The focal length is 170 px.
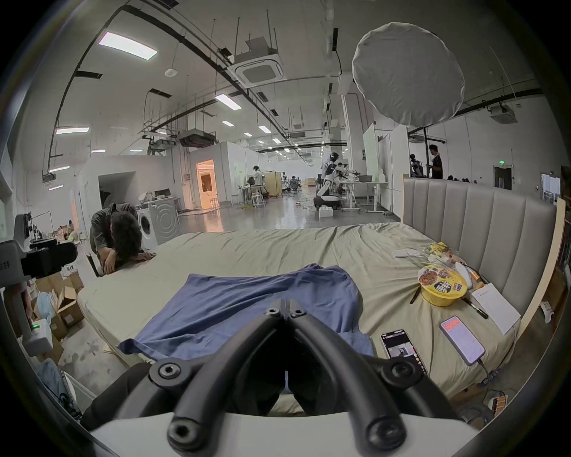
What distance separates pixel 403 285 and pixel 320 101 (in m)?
8.307

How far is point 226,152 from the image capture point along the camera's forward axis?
6.660 m

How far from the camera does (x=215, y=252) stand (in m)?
0.929

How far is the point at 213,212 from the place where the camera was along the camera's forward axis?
5.870 metres

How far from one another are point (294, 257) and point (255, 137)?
7.995 m

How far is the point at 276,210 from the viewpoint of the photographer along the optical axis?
503.1 centimetres

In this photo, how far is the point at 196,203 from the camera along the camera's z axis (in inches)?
284.33

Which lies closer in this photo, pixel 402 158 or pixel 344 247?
pixel 344 247

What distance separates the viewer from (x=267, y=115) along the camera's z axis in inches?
233.92

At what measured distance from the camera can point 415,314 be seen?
0.343 meters

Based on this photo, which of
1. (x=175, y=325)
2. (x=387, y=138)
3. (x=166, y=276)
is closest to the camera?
(x=175, y=325)

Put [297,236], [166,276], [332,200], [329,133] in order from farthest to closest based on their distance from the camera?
[329,133], [332,200], [297,236], [166,276]

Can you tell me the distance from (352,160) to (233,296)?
19.577 feet

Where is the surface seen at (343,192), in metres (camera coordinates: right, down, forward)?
(1.758, -1.109, 4.893)

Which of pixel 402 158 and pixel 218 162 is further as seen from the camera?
pixel 218 162

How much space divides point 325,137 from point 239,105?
4181 millimetres

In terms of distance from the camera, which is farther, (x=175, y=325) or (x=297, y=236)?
(x=297, y=236)

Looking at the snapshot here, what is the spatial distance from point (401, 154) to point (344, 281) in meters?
2.985

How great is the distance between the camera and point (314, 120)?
671.4 centimetres

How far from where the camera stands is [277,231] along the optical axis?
1.246m

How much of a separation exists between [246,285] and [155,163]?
325.77 inches

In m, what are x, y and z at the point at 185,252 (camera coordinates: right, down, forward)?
(-0.656, 0.154, 0.975)

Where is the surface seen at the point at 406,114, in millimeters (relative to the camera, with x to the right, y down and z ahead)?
(908, -862, 859)
